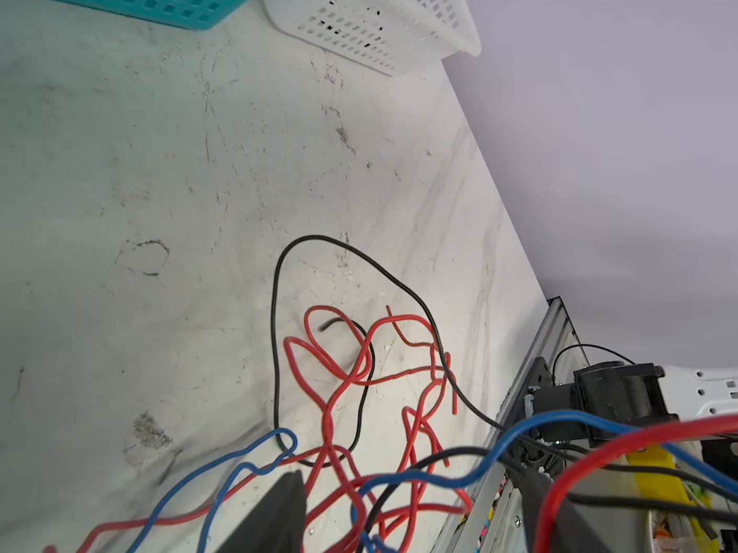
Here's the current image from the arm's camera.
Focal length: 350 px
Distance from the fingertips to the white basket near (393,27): 38.0 cm.
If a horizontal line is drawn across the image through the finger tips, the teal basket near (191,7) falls above it.
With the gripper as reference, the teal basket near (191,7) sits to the left.
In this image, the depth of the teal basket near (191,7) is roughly 21.9 cm.
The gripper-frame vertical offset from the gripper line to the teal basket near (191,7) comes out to 13.8 cm up.
